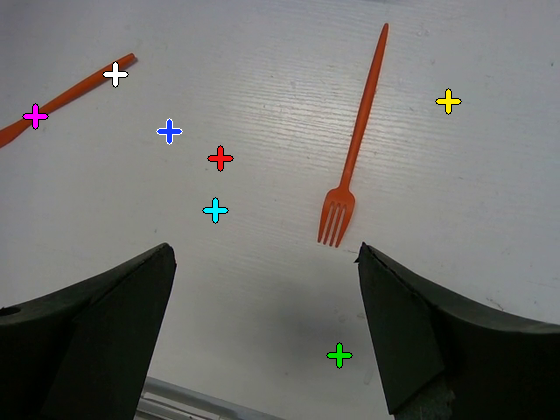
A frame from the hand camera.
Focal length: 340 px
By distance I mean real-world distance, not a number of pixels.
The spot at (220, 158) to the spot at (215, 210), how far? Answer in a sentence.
The segment joining the spot at (220, 158) and the spot at (215, 210) has a length of 1.7in.
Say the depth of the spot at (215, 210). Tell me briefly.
Measured from the camera, the spot at (215, 210) is 11.5in away.
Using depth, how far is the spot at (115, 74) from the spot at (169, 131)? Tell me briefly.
Straight-line distance, the spot at (115, 74) to the spot at (169, 131): 2.9in.
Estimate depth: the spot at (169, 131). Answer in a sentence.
From where the picture was taken, the spot at (169, 131) is about 11.6in away.
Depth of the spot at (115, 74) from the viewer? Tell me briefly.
From the lens, the spot at (115, 74) is about 11.8in away.
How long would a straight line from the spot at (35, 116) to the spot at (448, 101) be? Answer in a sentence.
The direct distance between the spot at (35, 116) and the spot at (448, 101) works out to 14.2in.
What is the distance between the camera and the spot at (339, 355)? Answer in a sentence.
Looking through the camera, the spot at (339, 355) is about 11.1in away.
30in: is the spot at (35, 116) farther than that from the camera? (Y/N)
N
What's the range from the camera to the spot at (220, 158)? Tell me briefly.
The spot at (220, 158) appears at a camera distance of 11.4in.
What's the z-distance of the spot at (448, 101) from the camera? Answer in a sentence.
In camera coordinates, the spot at (448, 101) has a depth of 10.2in.
